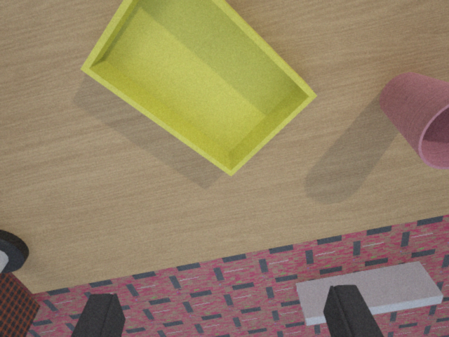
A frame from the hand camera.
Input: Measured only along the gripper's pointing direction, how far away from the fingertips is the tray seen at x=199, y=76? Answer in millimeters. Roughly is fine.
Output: 305 mm.
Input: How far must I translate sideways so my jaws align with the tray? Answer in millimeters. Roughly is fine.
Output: 22 mm to the left.
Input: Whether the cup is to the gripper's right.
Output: Yes.
